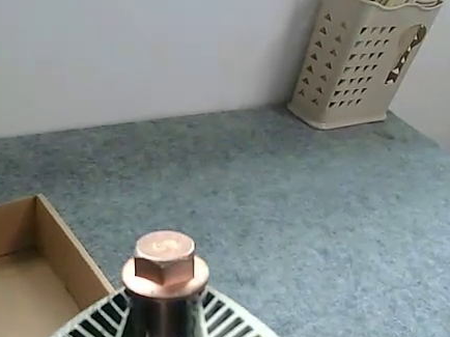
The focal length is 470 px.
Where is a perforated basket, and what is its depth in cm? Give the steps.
Position in the image: (360, 53)
Edge pixels: (342, 125), (381, 5)
Size in pixels = sqrt((381 - 342)**2 + (125 - 5)**2) = 126 px
Real size ~ 15.7 cm
Depth = focal length * real size / size in pixels = 470 * 15.7 / 126 = 58.6 cm
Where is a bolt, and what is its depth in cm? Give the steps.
Position in the image: (165, 260)
Edge pixels: (134, 258), (194, 258)
Size in pixels = 194 - 134 = 60 px
Real size ~ 1.5 cm
Depth = focal length * real size / size in pixels = 470 * 1.5 / 60 = 11.8 cm
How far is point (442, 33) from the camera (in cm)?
73.2
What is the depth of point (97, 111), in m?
0.517
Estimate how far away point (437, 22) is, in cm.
70.7
